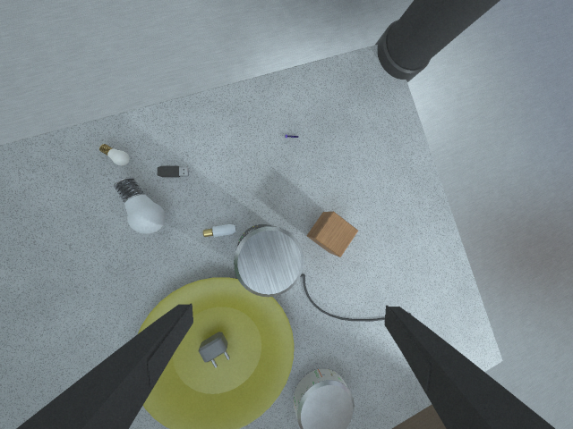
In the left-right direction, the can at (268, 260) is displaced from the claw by 21 mm to the left.
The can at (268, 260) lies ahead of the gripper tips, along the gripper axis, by 116 mm.
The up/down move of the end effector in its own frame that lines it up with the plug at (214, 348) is 156 mm down.
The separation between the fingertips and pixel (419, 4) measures 407 mm.
